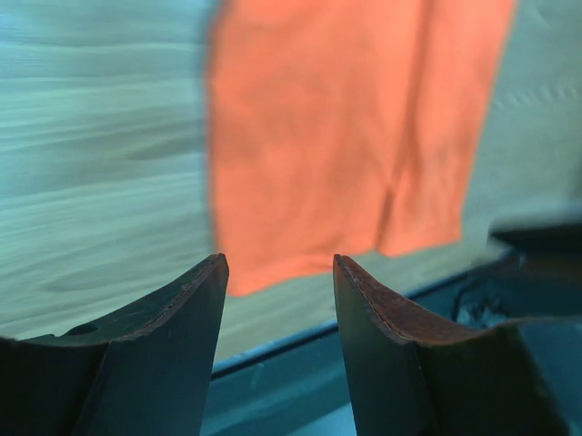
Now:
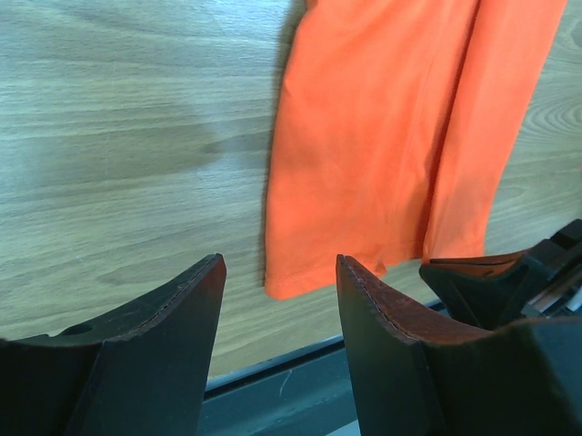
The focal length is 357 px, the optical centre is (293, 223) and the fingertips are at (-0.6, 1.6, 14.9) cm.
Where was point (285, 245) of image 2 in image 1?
[238, 244]
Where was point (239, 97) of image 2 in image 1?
[162, 102]
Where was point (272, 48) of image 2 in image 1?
[192, 50]
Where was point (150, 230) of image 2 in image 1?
[88, 238]
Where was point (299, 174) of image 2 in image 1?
[242, 174]
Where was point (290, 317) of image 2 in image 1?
[252, 313]
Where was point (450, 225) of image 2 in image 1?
[416, 212]
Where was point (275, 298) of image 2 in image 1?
[234, 295]
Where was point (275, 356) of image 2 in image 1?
[244, 351]
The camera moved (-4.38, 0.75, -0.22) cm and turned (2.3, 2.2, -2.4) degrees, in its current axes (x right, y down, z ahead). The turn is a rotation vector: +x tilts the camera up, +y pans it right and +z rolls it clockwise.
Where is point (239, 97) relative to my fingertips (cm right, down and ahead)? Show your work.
Same point in image 1: (162, 102)
Lens distortion: small
Without the rotation = (162, 102) rotated by (-2.3, -2.2, 2.4) degrees = (153, 110)
Shift in x = 153 − 239 = -86 px
Pixels from centre = 153 − 293 = -140 px
Depth = (focal length × move right − pixels from centre × move ahead) / shift = (357 × (-4.38) − (-140) × (-0.22)) / (-86) = (-1563.66 − 30.8) / (-86) = -1594.46 / (-86) = 18.5 cm
Right of the camera = (x − centre x) × depth / focal length = (239 − 293) × 18.5 / 357 = -2.8 cm
Down from the camera = (y − centre y) × depth / focal length = (97 − 223) × 18.5 / 357 = -6.5 cm
Offset = (right, down, depth) − fingertips = (-2.8, -6.5, 18.5) − (-0.6, 1.6, 14.9) = (-2.2, -8.1, 3.6) cm
Between the fingers? no
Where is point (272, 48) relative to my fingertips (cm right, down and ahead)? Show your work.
Same point in image 1: (192, 50)
Lens distortion: small
Without the rotation = (192, 50) rotated by (-2.3, -2.2, 2.4) degrees = (186, 61)
Shift in x = 186 − 272 = -86 px
Pixels from centre = 186 − 293 = -107 px
Depth = (focal length × move right − pixels from centre × move ahead) / shift = (357 × (-4.38) − (-107) × (-0.22)) / (-86) = (-1563.66 − 23.54) / (-86) = -1587.2 / (-86) = 18.5 cm
Right of the camera = (x − centre x) × depth / focal length = (272 − 293) × 18.5 / 357 = -1.1 cm
Down from the camera = (y − centre y) × depth / focal length = (48 − 223) × 18.5 / 357 = -9.1 cm
Offset = (right, down, depth) − fingertips = (-1.1, -9.1, 18.5) − (-0.6, 1.6, 14.9) = (-0.5, -10.7, 3.6) cm
Between the fingers? no
